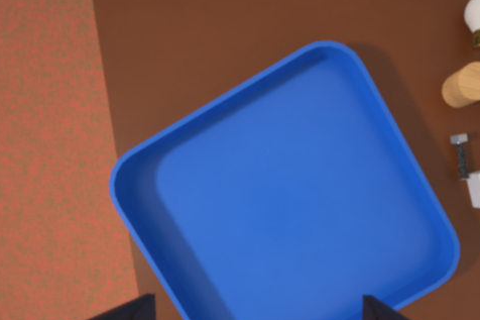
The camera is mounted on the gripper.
In the image seen by the wrist camera, must the arm shift upward or downward to aim at the cylinder?

Up

What's the remaining forward stroke to the cylinder (inches)?

Around 8.4 inches

How far do I shift left or right to line up with the tray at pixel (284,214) (inches)?

Right 0.4 inches

how much do i slide the jaws over and up or down so they're lined up on the bolt
Measure in inches.

Right 8.0 inches, then up 2.8 inches

sideways offset the cylinder vs gripper
Measure in inches.

Right 7.7 inches

lateral delta fingertips to the spot at pixel (211,285)
Measure in inches.

Left 2.9 inches

Is the spot at pixel (259,43) at a distance of less than 6 inches from the tips of the gripper fingers? True or false?

False

